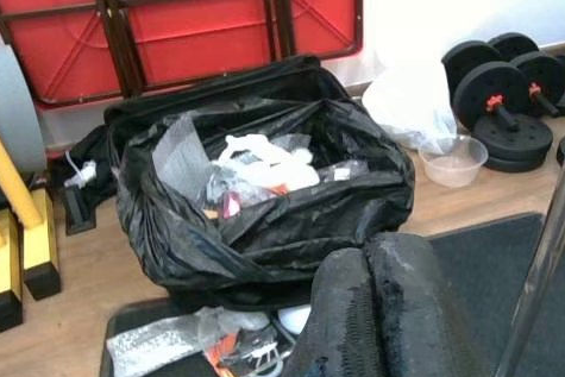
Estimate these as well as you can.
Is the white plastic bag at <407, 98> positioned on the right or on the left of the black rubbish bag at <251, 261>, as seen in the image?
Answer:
right
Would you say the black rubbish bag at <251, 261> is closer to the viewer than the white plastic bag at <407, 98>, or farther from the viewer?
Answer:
closer
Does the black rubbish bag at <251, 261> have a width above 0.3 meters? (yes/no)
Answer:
yes
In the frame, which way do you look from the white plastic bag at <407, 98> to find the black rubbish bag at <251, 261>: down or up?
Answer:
down
